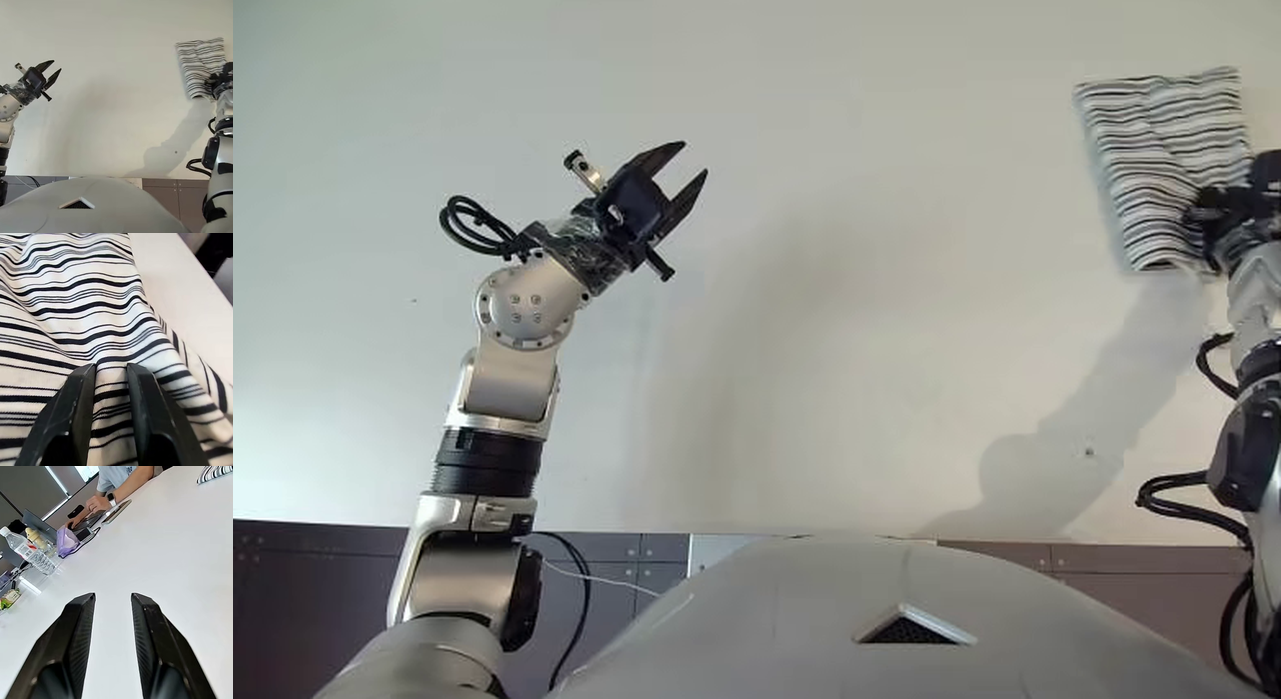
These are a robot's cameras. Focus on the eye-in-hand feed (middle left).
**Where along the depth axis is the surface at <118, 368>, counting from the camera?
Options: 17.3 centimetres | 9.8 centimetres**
9.8 centimetres

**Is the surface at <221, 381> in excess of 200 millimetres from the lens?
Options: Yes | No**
No

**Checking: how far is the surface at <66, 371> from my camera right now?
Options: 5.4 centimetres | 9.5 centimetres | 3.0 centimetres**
9.5 centimetres

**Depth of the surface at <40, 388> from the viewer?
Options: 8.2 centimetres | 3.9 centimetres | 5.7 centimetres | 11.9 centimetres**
8.2 centimetres

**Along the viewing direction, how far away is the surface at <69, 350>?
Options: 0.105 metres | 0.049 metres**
0.105 metres

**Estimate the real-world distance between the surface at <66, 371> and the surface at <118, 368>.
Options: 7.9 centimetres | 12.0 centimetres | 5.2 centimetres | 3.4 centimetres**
3.4 centimetres

